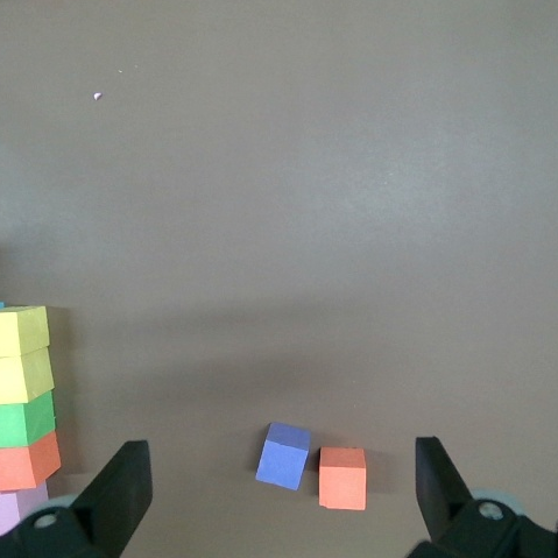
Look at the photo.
Operator: How broad is the orange block at (343, 464)? Round it.
Robot: About 6 cm
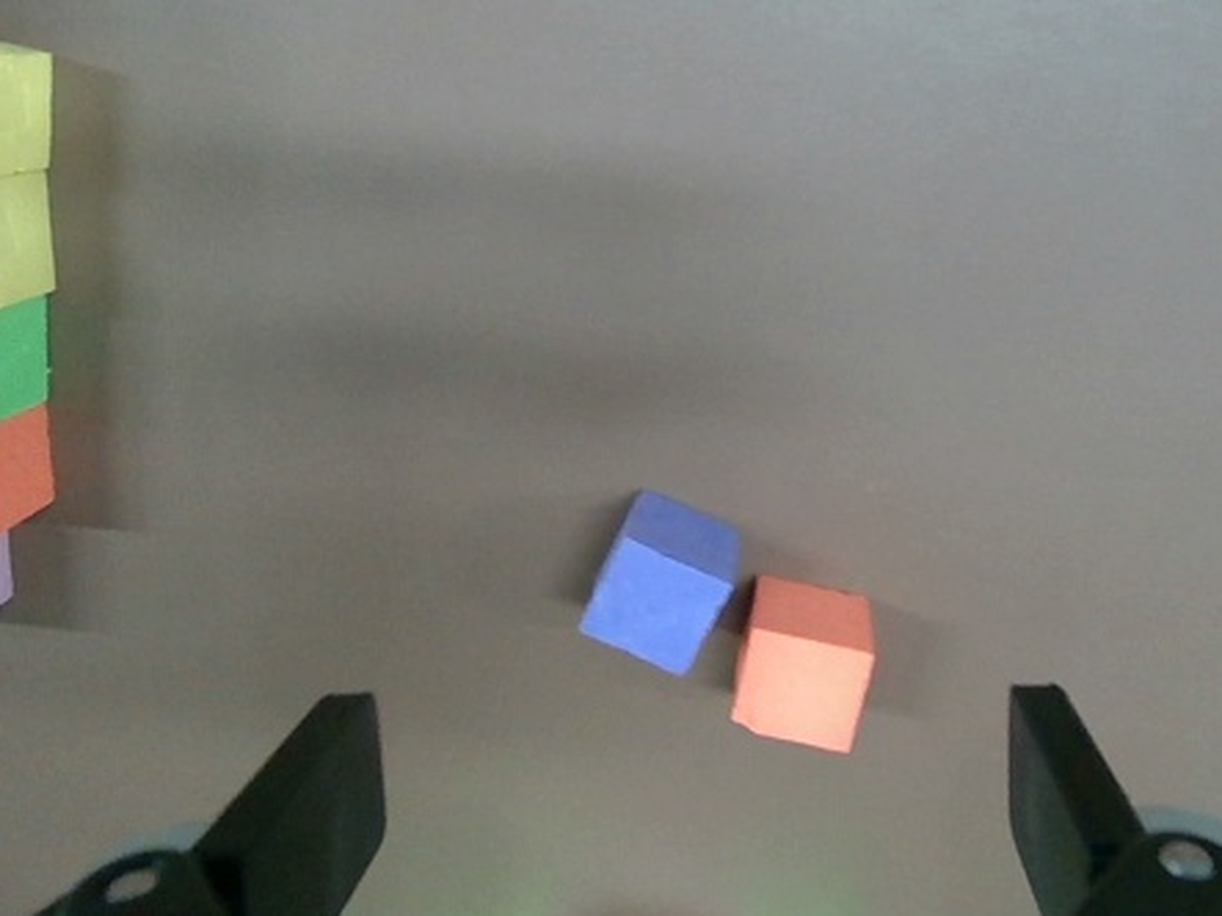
Operator: How broad is the purple block at (666, 583)? Round it.
Robot: About 6 cm
